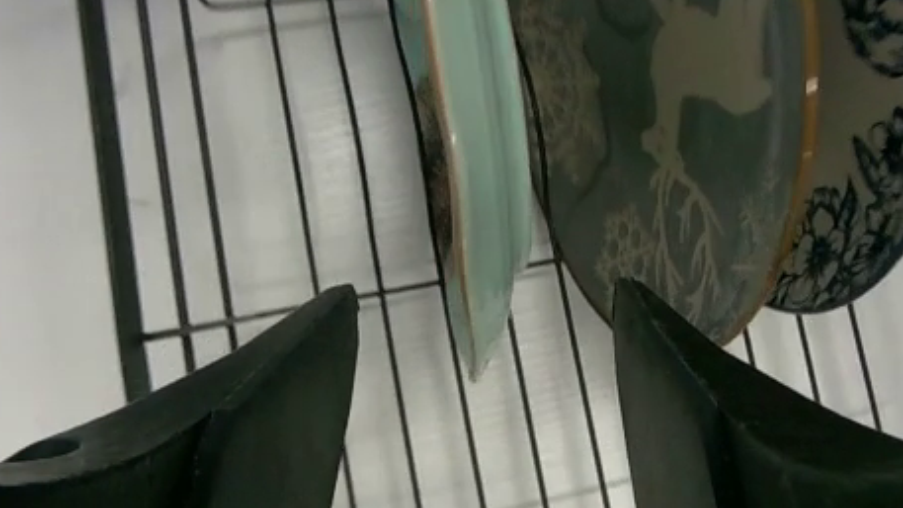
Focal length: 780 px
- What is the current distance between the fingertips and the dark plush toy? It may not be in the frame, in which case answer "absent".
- absent
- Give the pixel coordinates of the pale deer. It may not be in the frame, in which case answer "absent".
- (664, 58)
